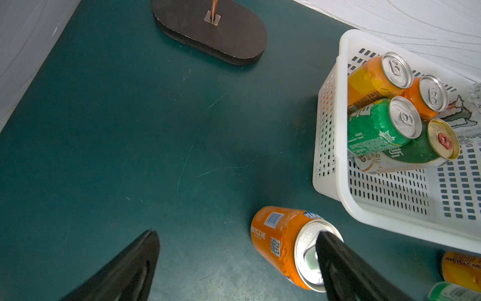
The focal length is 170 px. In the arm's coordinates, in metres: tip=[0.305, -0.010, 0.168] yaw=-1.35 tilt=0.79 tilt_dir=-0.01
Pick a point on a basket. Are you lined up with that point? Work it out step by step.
Basket: at (328, 145)
Going straight down, the gripper lands at: (212, 216)
Gap right in the picture ~ 0.161 m
Gap up in the picture ~ 0.094 m
Picture right, in the arm's axes = (cos(yaw), sin(yaw)) = (cos(-1.35), sin(-1.35)) = (0.219, -0.976)
Picture up, in the arm's axes = (-sin(yaw), cos(yaw)) = (0.976, 0.219)
Move = gap right * picture right + gap up * picture up = 0.161 * (0.219, -0.976) + 0.094 * (0.976, 0.219) = (0.127, -0.137) m
New position = tip + move = (0.305, -0.010) + (0.127, -0.137) = (0.432, -0.147) m
Distance to move = sqrt(0.127**2 + (-0.137)**2) = 0.187 m
Lined up (within 0.02 m)? 0.187 >= 0.02, so no
